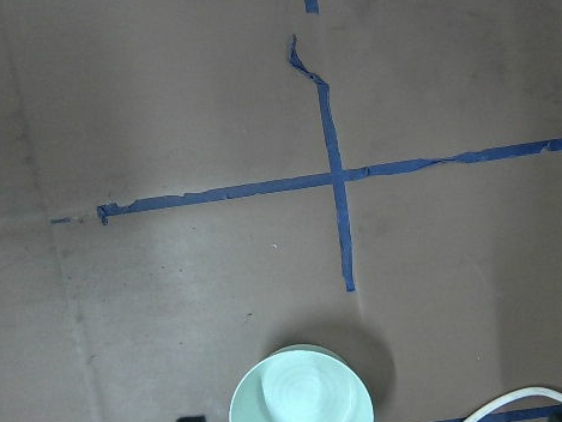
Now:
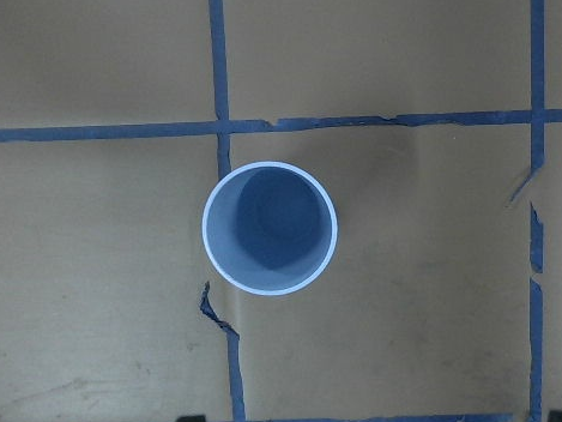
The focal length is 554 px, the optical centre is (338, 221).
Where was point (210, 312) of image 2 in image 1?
[299, 64]
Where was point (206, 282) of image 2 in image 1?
[293, 34]
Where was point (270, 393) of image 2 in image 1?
[363, 140]
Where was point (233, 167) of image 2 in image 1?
out of view
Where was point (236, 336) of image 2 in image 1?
[326, 86]
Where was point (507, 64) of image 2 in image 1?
out of view
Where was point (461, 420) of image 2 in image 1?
[547, 146]
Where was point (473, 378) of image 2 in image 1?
[555, 102]
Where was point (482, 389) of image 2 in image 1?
out of view
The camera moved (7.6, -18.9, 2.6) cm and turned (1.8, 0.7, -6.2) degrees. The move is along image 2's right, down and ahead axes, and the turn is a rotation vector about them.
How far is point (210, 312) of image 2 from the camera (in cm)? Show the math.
Same point in image 1: (299, 64)
Lens distortion: small
With the camera's turn undone = (299, 64) rotated by (-1.8, -0.7, 6.2) degrees = (309, 79)
Parallax in y = 79 - 312 = -233 px
Pixels from centre = 79 - 221 = -142 px
Depth = (focal length * move down - pixels from centre * move ahead) / parallax = (554 * (-18.9) - (-142) * 2.6) / (-233) = (-10470.6 - (-369.2)) / (-233) = -10101.4 / (-233) = 43.4 cm
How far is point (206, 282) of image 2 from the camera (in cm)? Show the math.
Same point in image 1: (293, 34)
Lens distortion: small
With the camera's turn undone = (293, 34) rotated by (-1.8, -0.7, 6.2) degrees = (306, 49)
Parallax in y = 49 - 282 = -233 px
Pixels from centre = 49 - 221 = -172 px
Depth = (focal length * move down - pixels from centre * move ahead) / parallax = (554 * (-18.9) - (-172) * 2.6) / (-233) = (-10470.6 - (-447.2)) / (-233) = -10023.4 / (-233) = 43.0 cm
